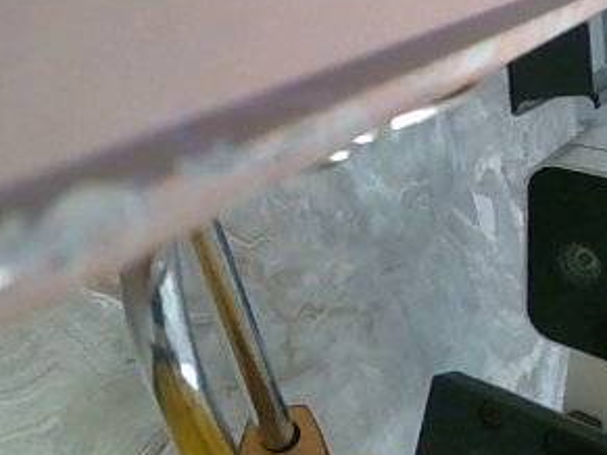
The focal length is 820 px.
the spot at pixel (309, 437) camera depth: 9 cm
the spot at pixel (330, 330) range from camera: 24 cm
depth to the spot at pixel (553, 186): 16 cm
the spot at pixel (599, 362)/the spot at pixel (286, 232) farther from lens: the spot at pixel (286, 232)
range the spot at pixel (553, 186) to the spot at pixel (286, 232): 8 cm
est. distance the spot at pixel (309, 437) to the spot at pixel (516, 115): 37 cm
